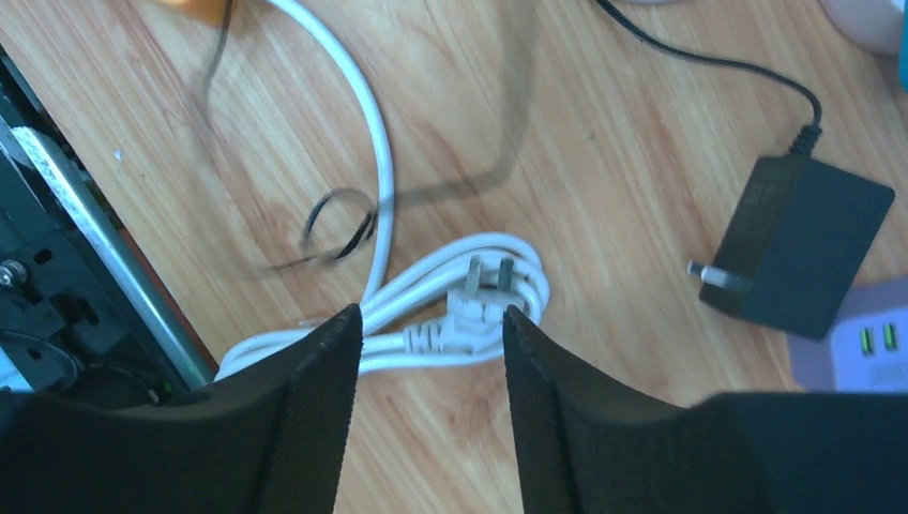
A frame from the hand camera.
If this photo were rotated 90 degrees counterclockwise, would the black adapter plug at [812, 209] end up nearer the top or bottom?
=> top
Should someone who says the black adapter plug appears left of the gripper in the wrist camera view be corrected?
=> yes
Panning which way, left or right, would be sensible if you want the purple power strip centred in the shot?
=> right
From the camera's view, which side of the gripper is the purple power strip on, left or right?
=> right
